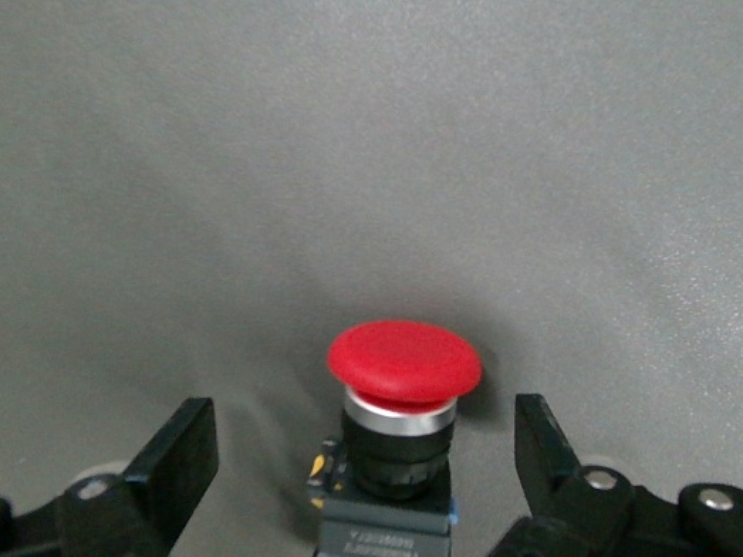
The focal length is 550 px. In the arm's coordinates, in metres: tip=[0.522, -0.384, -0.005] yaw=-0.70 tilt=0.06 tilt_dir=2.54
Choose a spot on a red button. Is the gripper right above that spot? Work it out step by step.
Red button: at (401, 414)
Where the gripper would land: (367, 436)
Gap right in the picture ≈ 0.012 m
Gap up in the picture ≈ 0.022 m
Picture right, in the arm's axes = (cos(yaw), sin(yaw)) = (cos(-0.70), sin(-0.70)) = (0.765, -0.644)
Picture up, in the arm's axes = (-sin(yaw), cos(yaw)) = (0.644, 0.765)
Move = gap right × picture right + gap up × picture up = 0.012 × (0.765, -0.644) + 0.022 × (0.644, 0.765) = (0.023, 0.009) m
New position = tip + move = (0.522, -0.384) + (0.023, 0.009) = (0.545, -0.375) m
Distance to move = √(0.023² + 0.009²) = 0.025 m
Lined up (within 0.02 m)? 0.025 ≥ 0.02, so no
